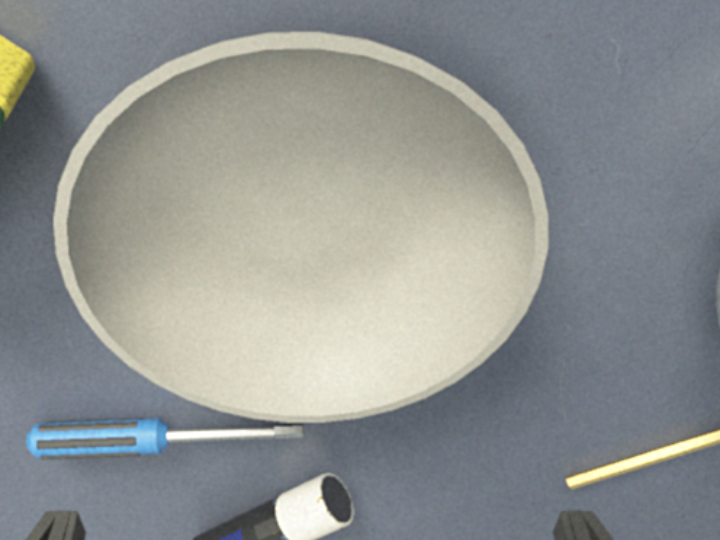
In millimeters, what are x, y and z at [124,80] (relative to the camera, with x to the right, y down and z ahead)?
(-59, -47, 196)

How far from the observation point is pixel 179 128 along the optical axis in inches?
7.73

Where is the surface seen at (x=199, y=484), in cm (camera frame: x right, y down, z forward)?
(-6.3, 8.5, 30.6)

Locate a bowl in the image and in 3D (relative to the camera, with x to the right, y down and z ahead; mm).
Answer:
(301, 227), at (-17, -12, 222)

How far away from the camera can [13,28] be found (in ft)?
0.61

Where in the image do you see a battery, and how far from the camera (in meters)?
(272, 529), 0.297 meters

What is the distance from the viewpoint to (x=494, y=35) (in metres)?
0.19

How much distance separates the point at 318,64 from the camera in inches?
7.22

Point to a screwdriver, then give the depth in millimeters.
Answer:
[135, 437], 269 millimeters

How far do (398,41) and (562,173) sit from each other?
0.196 ft

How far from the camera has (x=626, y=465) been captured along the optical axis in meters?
0.30

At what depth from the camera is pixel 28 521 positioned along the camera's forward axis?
12.60 inches

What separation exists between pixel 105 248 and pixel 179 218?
0.02 metres

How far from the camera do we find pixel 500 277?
8.44 inches

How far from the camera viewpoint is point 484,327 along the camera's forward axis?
22.1 cm
